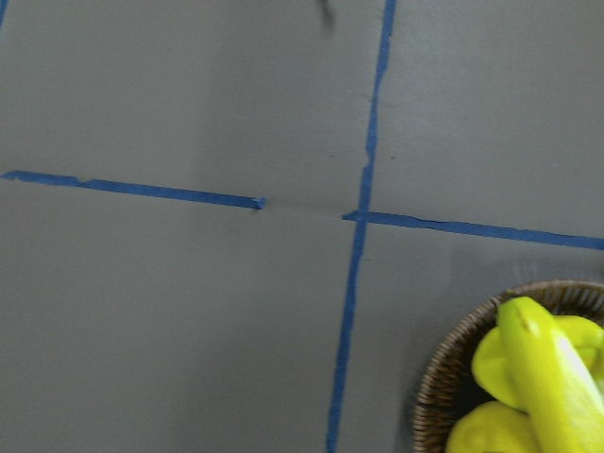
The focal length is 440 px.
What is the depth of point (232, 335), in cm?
37.9
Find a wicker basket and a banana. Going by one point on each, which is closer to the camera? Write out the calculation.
Wicker basket: at (449, 394), depth: about 33.8 cm
Banana: at (554, 382), depth: about 25.5 cm
Depths: 25.5 < 33.8
Closer: banana
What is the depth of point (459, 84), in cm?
40.4
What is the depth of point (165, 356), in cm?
38.0
